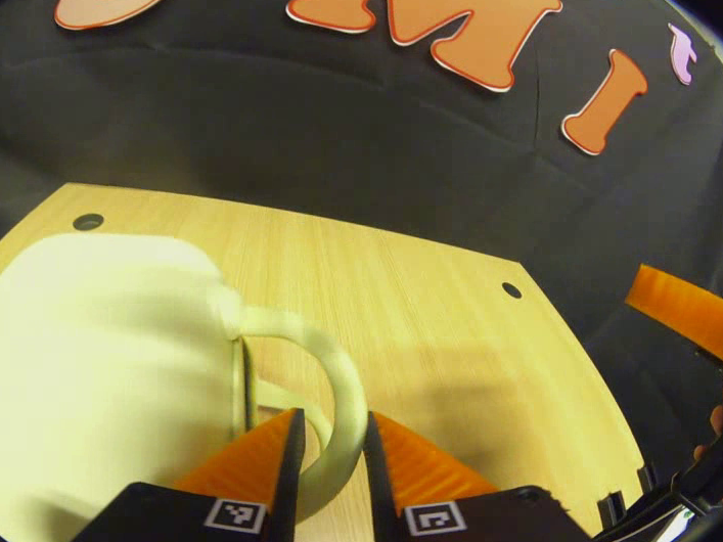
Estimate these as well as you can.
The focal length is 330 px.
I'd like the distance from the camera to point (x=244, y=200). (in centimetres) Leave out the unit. 54.4
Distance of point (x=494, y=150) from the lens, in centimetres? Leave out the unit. 49.1
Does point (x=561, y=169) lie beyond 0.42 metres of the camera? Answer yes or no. yes
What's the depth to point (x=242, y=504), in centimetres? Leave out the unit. 6.3
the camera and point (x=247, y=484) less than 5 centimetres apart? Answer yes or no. no
